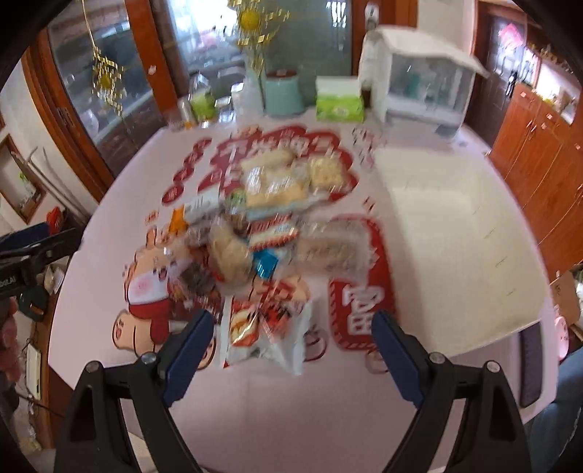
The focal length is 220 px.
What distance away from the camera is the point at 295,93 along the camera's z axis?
505 millimetres

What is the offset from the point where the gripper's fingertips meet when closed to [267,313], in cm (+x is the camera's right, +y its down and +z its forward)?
(-2.6, 2.9, 9.6)

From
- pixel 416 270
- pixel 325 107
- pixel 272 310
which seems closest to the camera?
pixel 272 310

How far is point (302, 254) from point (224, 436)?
259 millimetres

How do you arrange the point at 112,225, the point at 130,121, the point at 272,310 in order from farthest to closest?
the point at 130,121
the point at 112,225
the point at 272,310

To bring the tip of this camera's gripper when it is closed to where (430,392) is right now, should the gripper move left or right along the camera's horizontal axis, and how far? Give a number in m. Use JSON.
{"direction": "right", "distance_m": 0.046}

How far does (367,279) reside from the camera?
0.909ft

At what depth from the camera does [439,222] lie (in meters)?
0.33

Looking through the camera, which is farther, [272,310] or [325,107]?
[325,107]

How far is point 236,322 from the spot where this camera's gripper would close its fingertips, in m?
0.12

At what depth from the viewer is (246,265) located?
276mm

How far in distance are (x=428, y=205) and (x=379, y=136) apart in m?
0.25

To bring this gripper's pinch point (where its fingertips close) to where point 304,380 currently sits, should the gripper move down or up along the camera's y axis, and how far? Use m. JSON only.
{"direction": "down", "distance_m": 0.118}

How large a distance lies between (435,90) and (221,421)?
2.532ft

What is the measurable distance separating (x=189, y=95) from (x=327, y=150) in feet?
1.58

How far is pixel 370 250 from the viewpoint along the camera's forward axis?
31.6cm

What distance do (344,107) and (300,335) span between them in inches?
21.91

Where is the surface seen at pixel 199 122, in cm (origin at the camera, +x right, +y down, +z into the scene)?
(-30.0, -41.7, 59.1)

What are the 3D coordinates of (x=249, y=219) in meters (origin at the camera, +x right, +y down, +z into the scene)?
(-0.062, -0.044, 0.314)

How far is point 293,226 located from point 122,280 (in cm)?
33.1

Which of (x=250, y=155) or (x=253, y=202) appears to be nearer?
(x=253, y=202)

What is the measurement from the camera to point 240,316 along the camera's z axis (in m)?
0.23

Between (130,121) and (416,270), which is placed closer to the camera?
(416,270)

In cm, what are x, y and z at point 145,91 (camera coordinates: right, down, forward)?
(-124.0, -134.9, 120.3)

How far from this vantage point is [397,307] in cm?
26.5

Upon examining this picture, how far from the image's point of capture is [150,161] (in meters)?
0.53

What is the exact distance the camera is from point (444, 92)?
1.157 ft
